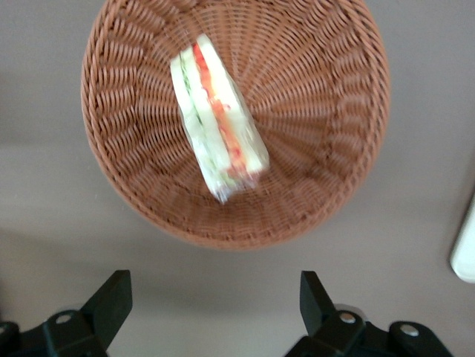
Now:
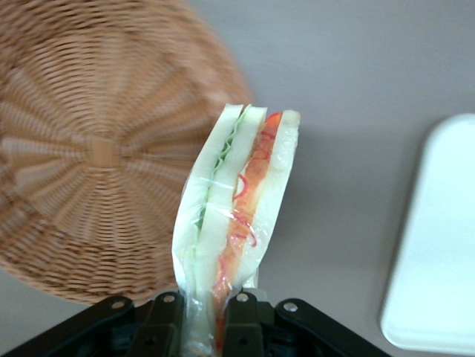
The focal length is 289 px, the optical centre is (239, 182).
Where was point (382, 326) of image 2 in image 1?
[451, 264]
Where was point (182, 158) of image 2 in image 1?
[300, 118]
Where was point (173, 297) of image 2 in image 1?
on the gripper
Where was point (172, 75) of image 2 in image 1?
[300, 43]
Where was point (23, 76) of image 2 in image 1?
[164, 45]
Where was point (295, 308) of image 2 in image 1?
on the gripper
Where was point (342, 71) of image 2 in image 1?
[444, 38]
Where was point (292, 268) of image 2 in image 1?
[379, 215]
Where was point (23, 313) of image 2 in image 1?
[135, 264]
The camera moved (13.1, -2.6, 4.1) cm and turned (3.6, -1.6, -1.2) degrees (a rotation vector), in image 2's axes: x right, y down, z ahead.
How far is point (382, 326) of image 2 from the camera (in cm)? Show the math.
Match in image 1: (451, 264)
Lens distortion: small
Without the rotation = (451, 264) rotated by (-3.6, 1.6, 1.2) degrees = (466, 291)
Parallax in x = 466 - 382 = 84 px
Pixels from centre = 466 - 239 = 227 px
Depth = (focal length × move right - pixels from centre × move ahead) / parallax = (289 × 13.1 - 227 × 4.1) / 84 = (3785.9 - 930.7) / 84 = 2855.2 / 84 = 34.0 cm
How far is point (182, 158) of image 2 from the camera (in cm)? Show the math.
Match in image 1: (300, 118)
Lens distortion: small
Without the rotation = (300, 118) rotated by (-3.6, 1.6, 1.2) degrees = (309, 138)
Parallax in x = 309 - 182 = 127 px
Pixels from centre = 309 - 239 = 70 px
Depth = (focal length × move right - pixels from centre × move ahead) / parallax = (289 × 13.1 - 70 × 4.1) / 127 = (3785.9 - 287) / 127 = 3498.9 / 127 = 27.6 cm
